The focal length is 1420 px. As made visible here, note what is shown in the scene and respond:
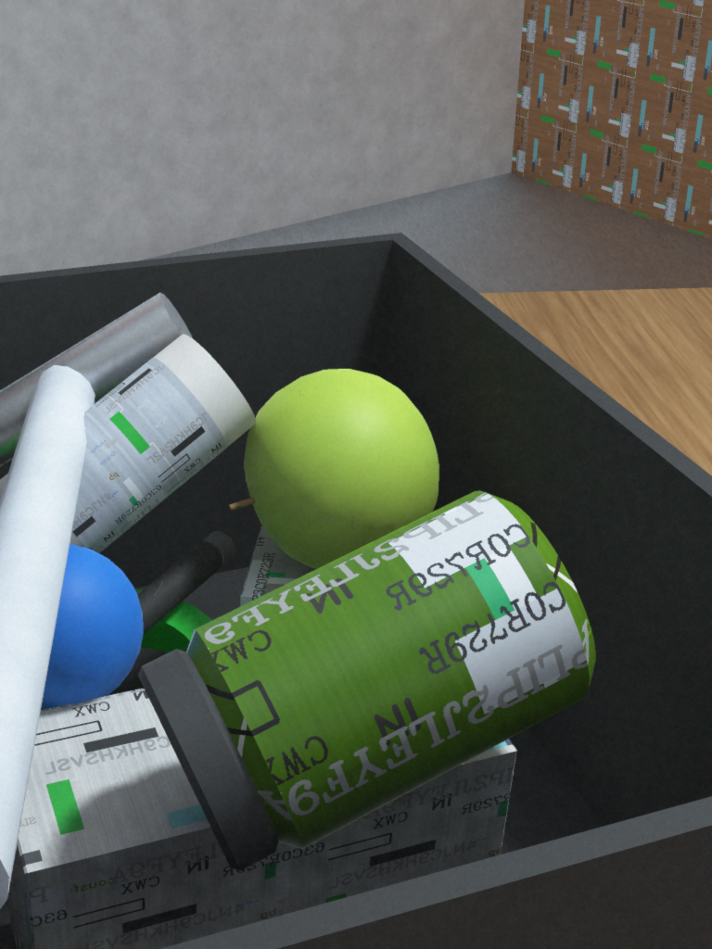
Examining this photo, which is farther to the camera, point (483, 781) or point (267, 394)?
point (267, 394)

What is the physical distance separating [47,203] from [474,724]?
2782mm

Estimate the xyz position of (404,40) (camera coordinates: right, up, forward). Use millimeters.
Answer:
(119, 1066, 3475)

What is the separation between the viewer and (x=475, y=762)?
45.4 centimetres

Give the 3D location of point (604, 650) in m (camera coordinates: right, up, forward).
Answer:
(0.095, -0.067, 0.538)

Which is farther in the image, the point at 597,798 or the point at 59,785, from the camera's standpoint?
the point at 597,798

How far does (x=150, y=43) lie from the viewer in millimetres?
3021

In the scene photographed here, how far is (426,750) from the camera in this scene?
38.8 cm

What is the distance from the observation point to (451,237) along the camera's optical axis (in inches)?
134.23

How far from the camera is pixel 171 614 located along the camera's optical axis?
58.9 cm

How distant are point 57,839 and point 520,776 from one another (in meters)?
0.23

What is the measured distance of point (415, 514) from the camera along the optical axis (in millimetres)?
552

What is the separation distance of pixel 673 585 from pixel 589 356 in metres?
0.51

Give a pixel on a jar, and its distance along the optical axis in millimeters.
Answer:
(373, 676), 380 millimeters

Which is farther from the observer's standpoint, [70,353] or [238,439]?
[238,439]

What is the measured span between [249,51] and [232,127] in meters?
0.17

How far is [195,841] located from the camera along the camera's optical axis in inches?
16.74

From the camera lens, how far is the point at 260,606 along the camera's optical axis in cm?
39.9
